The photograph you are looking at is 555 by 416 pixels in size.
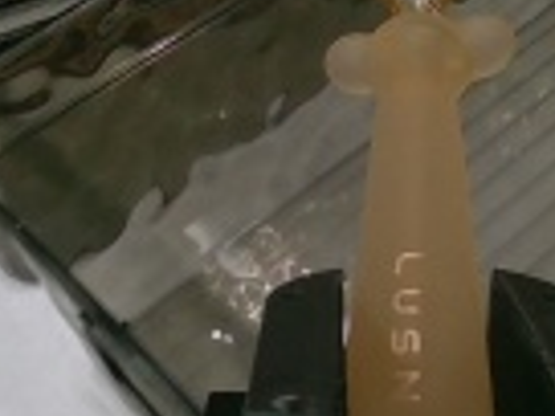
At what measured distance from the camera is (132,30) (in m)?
0.234

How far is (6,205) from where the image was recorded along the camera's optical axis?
20.0 cm

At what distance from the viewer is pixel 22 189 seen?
8.25 inches

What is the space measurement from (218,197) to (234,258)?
23mm

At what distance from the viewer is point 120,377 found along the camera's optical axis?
0.241 m

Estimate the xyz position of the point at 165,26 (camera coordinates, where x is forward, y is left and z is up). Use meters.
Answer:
(0.239, 0.029, 0.047)

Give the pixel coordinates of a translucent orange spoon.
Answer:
[410,295]

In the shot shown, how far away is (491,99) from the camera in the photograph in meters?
0.285

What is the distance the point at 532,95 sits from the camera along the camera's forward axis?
284 mm

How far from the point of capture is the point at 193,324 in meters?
0.249

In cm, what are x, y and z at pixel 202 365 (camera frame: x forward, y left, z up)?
(24.0, 2.0, -4.3)

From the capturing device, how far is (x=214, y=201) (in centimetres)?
27.4

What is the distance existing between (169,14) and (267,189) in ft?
0.205

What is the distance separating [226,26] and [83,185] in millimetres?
55
